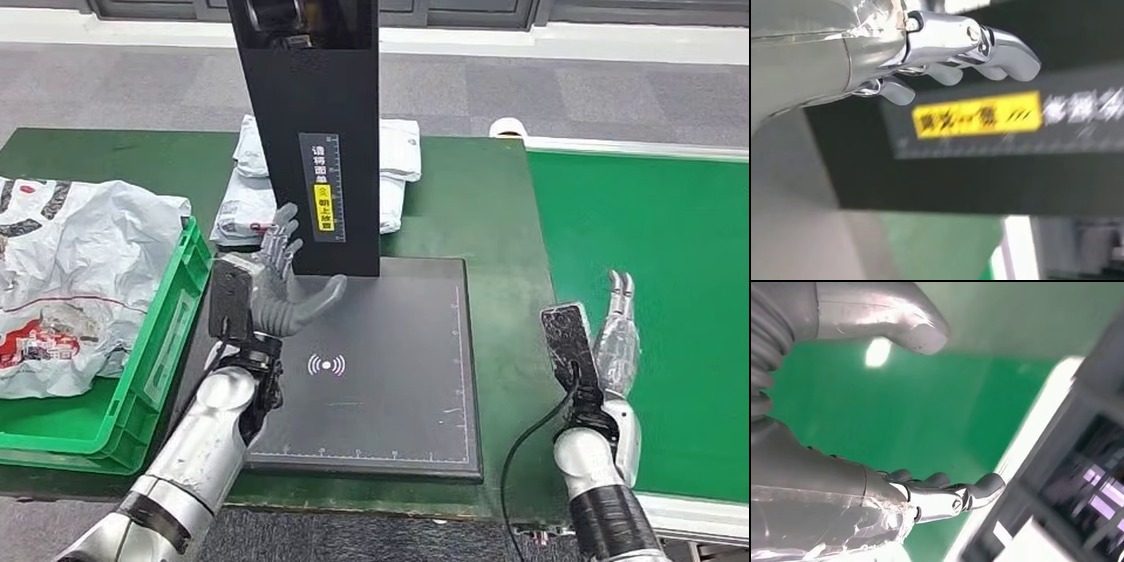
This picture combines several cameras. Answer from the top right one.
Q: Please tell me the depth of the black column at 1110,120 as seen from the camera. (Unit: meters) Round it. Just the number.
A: 0.20
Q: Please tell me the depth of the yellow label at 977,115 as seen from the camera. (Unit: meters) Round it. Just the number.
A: 0.24
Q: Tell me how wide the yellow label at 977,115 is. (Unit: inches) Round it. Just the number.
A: 1
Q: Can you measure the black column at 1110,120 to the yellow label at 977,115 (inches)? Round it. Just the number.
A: 3
